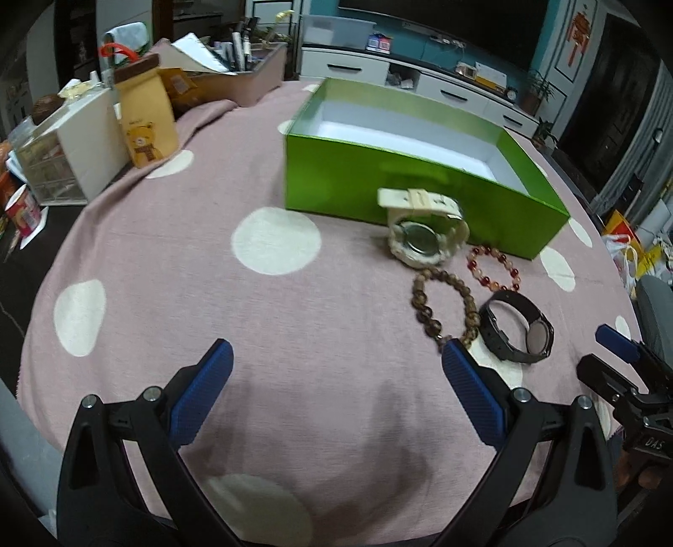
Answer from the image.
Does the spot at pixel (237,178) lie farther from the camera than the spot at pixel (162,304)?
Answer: Yep.
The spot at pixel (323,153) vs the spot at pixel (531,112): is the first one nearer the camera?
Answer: Yep.
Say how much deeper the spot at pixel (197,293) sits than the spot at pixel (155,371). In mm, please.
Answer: 38mm farther.
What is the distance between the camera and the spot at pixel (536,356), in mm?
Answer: It's 146mm away.
